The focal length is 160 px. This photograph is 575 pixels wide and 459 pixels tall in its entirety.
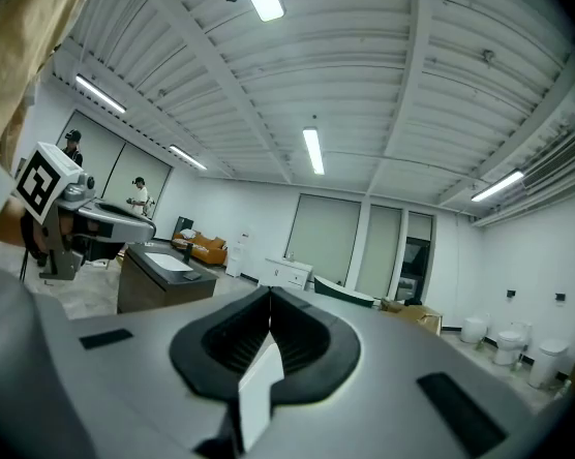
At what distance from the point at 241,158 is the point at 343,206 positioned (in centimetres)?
275.0

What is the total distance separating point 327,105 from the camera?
5.058 feet

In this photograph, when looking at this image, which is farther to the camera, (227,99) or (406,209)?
(406,209)

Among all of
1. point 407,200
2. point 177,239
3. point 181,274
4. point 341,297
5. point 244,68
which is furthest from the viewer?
point 177,239

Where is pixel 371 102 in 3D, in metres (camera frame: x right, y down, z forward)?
(1.000, -1.398, 1.330)

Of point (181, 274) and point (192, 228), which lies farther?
point (192, 228)

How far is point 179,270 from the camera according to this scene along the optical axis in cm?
101.3

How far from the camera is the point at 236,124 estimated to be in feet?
7.21

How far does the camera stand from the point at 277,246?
12.759 ft

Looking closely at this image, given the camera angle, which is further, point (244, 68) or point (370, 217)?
point (370, 217)

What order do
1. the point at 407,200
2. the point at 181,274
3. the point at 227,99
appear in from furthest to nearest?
the point at 407,200
the point at 227,99
the point at 181,274

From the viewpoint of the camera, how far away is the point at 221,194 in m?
4.59

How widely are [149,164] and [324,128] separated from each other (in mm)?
4947

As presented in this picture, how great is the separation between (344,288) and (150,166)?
6.14 meters

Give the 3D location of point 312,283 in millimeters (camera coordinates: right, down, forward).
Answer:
(586, 1245, 3507)

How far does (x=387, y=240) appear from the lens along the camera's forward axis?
3.29 m

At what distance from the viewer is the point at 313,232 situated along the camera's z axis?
12.346 ft

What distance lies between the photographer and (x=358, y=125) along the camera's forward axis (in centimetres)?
173.5

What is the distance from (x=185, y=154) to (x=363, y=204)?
4.33m

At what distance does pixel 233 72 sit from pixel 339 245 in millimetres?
3695

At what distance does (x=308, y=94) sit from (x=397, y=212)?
3210 mm

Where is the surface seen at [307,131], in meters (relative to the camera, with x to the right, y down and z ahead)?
(0.265, -1.172, 1.663)

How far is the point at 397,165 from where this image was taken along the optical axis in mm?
2286
